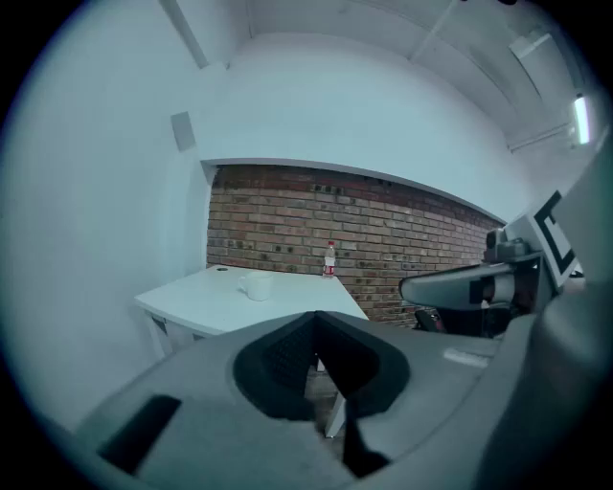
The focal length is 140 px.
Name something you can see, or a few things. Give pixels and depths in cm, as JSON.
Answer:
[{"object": "cup", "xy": [256, 285], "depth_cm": 48.7}, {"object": "bottle", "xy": [329, 258], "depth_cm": 83.0}, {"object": "table", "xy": [207, 306], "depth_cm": 39.5}]

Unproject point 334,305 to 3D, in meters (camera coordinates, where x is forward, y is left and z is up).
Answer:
(0.525, -0.100, -0.237)

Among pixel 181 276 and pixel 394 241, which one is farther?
pixel 394 241

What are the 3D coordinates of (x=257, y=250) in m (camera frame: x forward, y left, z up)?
(0.895, 0.330, -0.039)

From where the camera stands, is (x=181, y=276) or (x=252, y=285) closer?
(x=252, y=285)

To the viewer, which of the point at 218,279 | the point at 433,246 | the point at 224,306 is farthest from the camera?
the point at 433,246

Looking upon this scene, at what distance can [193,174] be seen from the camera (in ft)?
2.239

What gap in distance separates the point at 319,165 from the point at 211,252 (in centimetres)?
89.9

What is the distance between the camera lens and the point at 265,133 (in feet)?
2.261

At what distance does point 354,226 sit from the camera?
919 mm

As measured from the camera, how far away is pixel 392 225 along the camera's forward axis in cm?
93.3

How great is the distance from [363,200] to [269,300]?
826 millimetres

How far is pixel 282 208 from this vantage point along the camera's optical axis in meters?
0.891

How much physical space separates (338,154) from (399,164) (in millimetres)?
391

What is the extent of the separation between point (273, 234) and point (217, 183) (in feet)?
1.780

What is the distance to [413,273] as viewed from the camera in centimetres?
96.3

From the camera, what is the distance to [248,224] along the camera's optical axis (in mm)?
885

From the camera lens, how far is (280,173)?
87.7 centimetres
